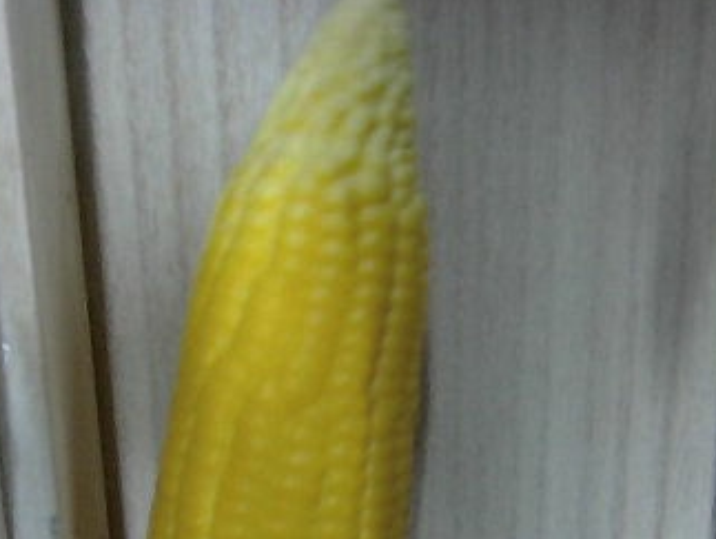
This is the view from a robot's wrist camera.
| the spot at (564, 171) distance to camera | 18.6 cm |
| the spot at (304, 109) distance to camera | 17.0 cm |
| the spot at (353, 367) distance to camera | 17.2 cm |
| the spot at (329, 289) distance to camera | 16.8 cm |
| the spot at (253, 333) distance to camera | 16.8 cm |
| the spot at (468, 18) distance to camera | 17.9 cm |
